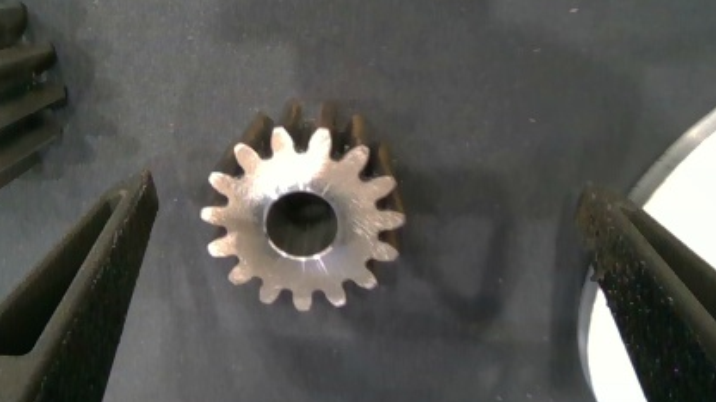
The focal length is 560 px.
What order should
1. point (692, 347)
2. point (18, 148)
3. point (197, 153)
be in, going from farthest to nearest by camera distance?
point (197, 153) → point (18, 148) → point (692, 347)

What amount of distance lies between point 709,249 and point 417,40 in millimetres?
91

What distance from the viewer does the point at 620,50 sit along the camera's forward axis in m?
0.129

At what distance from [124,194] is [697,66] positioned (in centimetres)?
12.9

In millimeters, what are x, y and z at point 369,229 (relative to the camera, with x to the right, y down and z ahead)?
(2, 6, 118)

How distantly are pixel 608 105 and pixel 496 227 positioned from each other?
0.127ft

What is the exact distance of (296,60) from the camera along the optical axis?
0.128 m

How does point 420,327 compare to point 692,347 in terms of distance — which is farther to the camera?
point 420,327

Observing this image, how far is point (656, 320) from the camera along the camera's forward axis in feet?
0.315

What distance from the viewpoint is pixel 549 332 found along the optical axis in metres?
0.158

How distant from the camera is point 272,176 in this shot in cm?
11.3

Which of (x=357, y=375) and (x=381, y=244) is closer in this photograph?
(x=381, y=244)

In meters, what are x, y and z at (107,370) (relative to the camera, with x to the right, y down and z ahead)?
(-0.044, 0.030, 0.094)

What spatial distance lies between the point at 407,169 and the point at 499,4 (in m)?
0.042

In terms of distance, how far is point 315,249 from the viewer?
0.405 ft

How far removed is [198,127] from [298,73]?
28 millimetres

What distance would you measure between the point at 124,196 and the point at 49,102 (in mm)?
34

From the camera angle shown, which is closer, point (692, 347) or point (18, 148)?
point (692, 347)

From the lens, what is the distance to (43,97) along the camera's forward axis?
0.399ft

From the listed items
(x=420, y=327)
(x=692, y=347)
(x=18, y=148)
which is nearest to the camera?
(x=692, y=347)

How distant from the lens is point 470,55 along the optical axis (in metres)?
0.128

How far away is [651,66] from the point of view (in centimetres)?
13.1

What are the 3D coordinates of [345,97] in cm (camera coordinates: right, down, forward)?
(-0.3, -2.4, 13.1)
